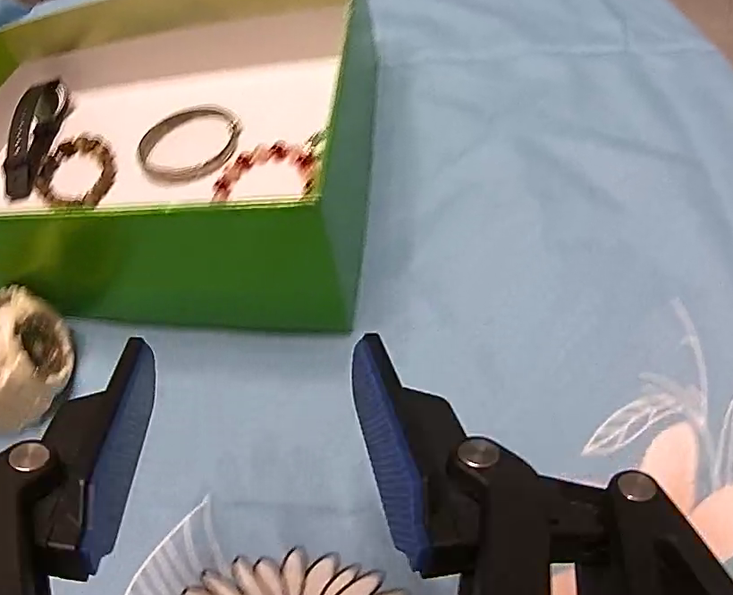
1. Of the two, the point at column 473, row 71 and the point at column 418, row 346, which is closest to the camera? Reply in plain English.
The point at column 418, row 346 is nearer the lens.
2. From the camera, how far is the point at column 278, row 242? Reply in plain English.
It's roughly 17.1 centimeters from the lens.
3. Taking 50 centimeters as the threshold, is the point at column 553, row 36 beyond it from the camera? Yes or no?
no
4. How far does the point at column 58, row 448 lie from the point of view of this shot? Reply in plain English.
I'd say 7.9 centimeters.
5. Estimate the distance from the camera to the point at column 331, row 158. Reply in plain English.
Around 17.1 centimeters.
